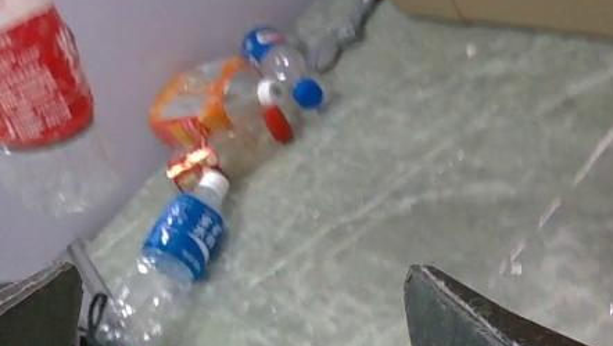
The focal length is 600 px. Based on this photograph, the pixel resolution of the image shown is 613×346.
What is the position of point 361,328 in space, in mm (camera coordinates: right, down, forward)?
(42, 121, 464)

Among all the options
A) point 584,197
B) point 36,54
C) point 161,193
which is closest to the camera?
point 36,54

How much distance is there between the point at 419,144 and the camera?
56.1 cm

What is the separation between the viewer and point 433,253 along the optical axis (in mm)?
474

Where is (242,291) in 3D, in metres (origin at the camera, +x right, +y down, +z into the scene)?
(-0.062, 0.113, 0.565)

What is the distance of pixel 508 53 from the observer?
0.576 metres

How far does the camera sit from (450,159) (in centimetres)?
52.9

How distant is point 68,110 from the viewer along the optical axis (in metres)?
0.236

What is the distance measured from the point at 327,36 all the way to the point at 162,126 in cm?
23.4

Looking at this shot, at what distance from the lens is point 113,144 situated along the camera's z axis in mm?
792

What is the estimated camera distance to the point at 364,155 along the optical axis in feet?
1.949

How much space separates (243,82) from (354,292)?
0.311m

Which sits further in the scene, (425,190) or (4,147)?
(425,190)

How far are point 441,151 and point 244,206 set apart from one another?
0.723 ft

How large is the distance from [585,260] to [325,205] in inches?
9.54

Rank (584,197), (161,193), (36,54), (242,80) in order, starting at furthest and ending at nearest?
(161,193)
(242,80)
(584,197)
(36,54)

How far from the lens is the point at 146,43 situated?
0.778 m

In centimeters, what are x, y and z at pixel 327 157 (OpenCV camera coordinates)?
(2.1, -1.6, 62.4)

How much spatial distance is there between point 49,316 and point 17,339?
0.017 metres

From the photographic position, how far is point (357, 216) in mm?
546

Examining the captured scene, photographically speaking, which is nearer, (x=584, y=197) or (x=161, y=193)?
(x=584, y=197)

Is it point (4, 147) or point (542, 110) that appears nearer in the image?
point (4, 147)

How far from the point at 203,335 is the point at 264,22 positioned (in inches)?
18.74
